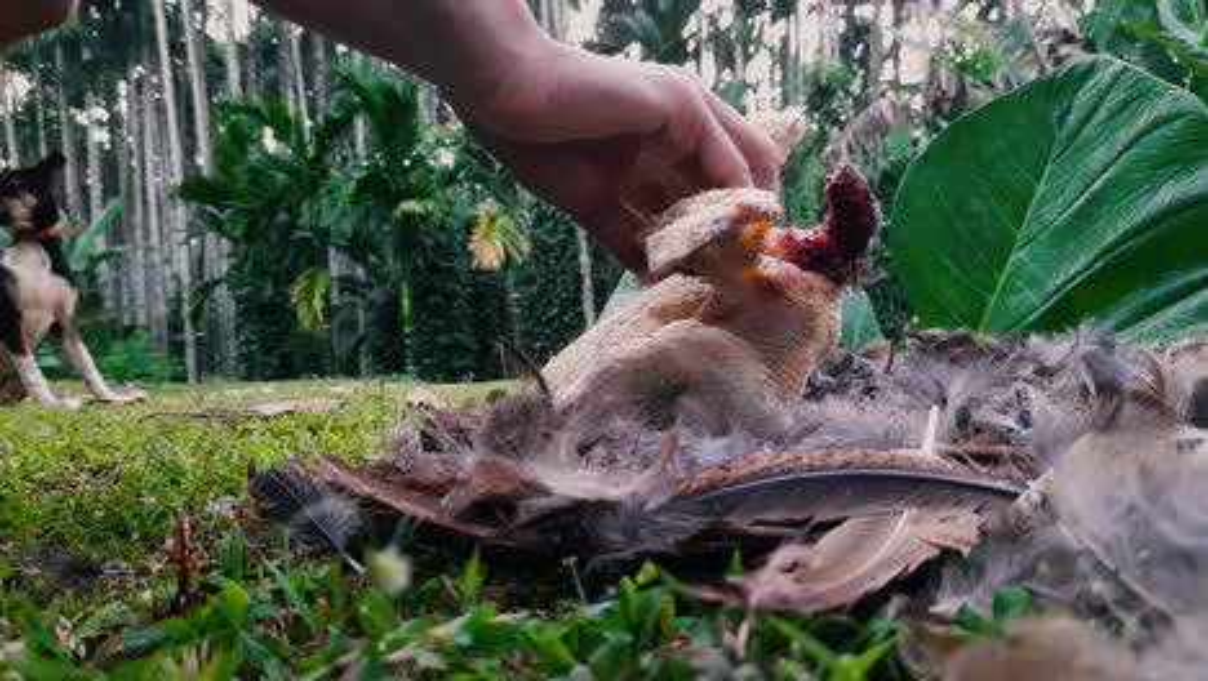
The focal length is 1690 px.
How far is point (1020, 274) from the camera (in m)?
1.399
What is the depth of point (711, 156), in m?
1.151
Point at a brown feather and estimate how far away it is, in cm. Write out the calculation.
Position in the image: (855, 558)
Endpoints: (747, 597), (976, 517)
Size in pixels = √((976 - 747)² + (597 - 517)²) = 243 px
True size ≈ 10.6 cm
Distance = focal length · true size / size in pixels = 1690 · 10.6 / 243 = 73.7 cm
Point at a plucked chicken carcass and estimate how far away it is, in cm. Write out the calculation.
Position in the image: (724, 313)
Endpoints: (592, 419), (871, 192)
Size in pixels = √((871 - 592)² + (419 - 192)²) = 360 px
True size ≈ 22.6 cm
Distance = focal length · true size / size in pixels = 1690 · 22.6 / 360 = 106.1 cm
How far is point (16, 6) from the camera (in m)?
1.108
